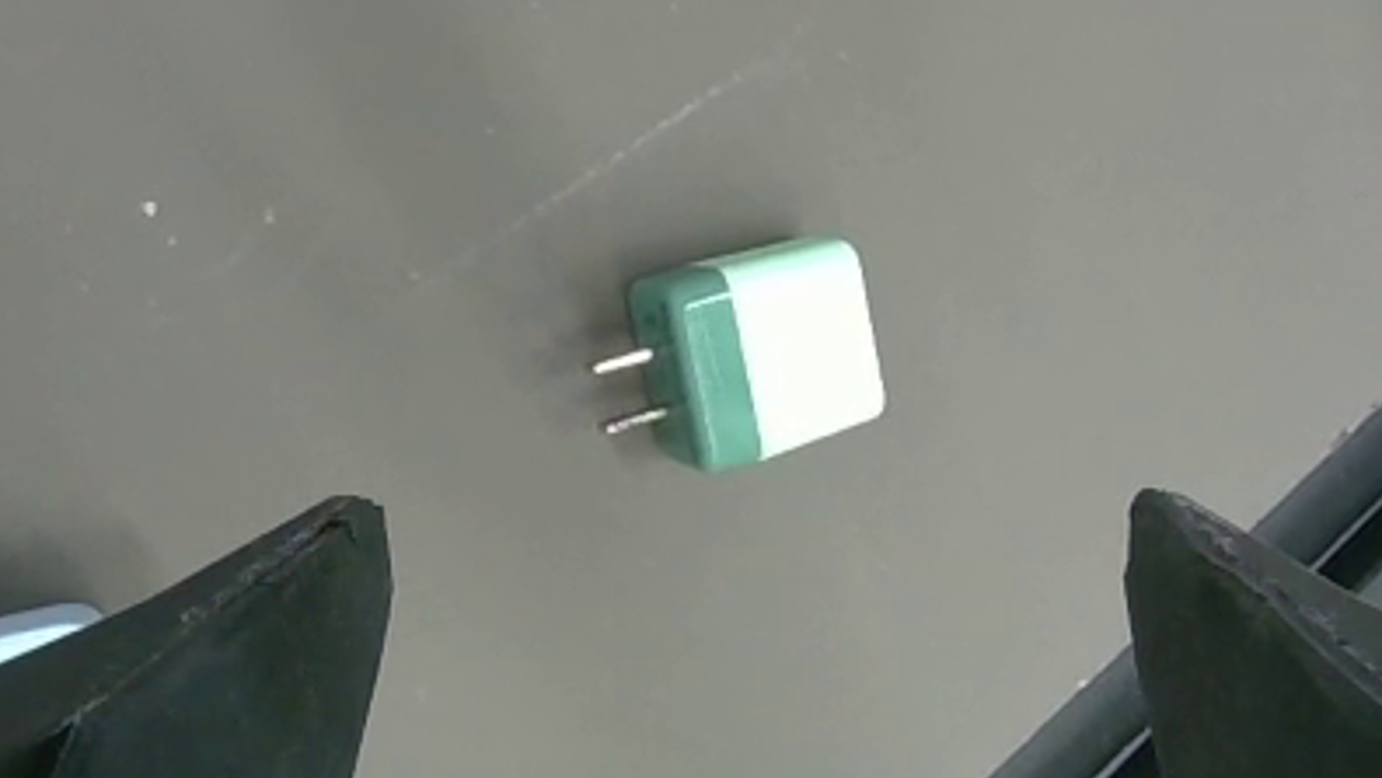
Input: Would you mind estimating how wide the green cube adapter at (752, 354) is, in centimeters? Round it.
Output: 5
